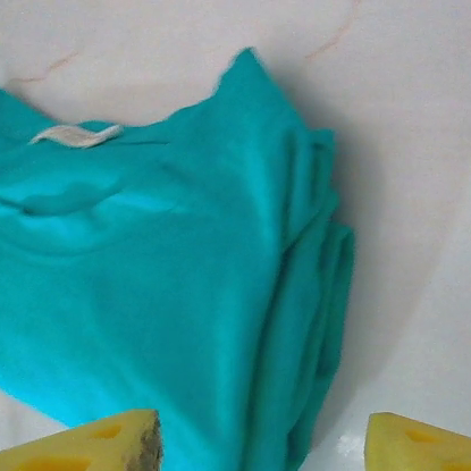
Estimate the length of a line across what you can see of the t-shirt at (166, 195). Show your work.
Physical span ≈ 15.4 cm
Opposite edges: (38, 410), (253, 53)
Span in pixels = √((253 - 38)² + (410 - 53)²) = 417 px
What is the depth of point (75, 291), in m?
0.16
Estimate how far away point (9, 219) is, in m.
0.18
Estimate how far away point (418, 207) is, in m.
0.14
